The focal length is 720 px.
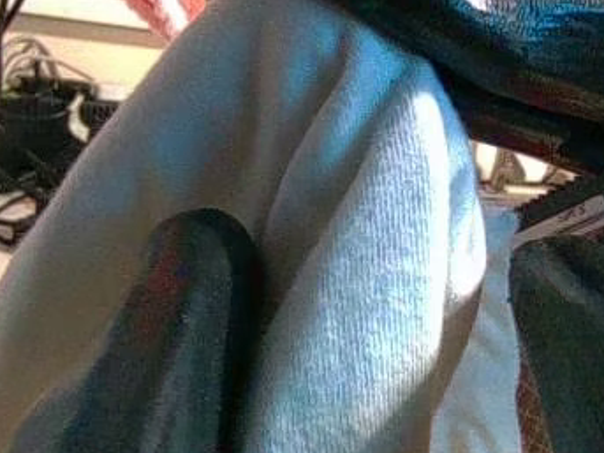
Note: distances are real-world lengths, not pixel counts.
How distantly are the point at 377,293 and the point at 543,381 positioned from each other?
2.2 centimetres

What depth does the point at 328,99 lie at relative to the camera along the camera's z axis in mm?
92

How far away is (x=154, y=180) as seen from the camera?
0.358ft

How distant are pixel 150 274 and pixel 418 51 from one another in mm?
47

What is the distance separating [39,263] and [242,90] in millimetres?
45

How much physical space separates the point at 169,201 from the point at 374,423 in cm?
4.6

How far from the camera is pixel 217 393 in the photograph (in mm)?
76

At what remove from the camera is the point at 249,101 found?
0.102m

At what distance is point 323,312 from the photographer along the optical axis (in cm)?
8.3

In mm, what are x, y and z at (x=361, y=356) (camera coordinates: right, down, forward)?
(7, 15, 84)

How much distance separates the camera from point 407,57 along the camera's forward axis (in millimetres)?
96

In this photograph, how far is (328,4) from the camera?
10.1 centimetres

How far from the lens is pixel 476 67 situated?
9.9 cm

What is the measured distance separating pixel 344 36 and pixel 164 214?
0.125 feet

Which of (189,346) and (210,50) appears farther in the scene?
(210,50)

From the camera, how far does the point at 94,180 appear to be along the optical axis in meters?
0.114

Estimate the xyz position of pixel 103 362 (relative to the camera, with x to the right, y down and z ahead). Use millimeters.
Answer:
(-18, 12, 66)

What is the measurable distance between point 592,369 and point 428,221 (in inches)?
1.02

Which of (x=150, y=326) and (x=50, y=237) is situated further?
(x=50, y=237)

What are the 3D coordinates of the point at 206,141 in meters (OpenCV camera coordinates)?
(-0.014, -0.012, 0.105)

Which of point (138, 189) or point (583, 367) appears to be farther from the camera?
point (138, 189)
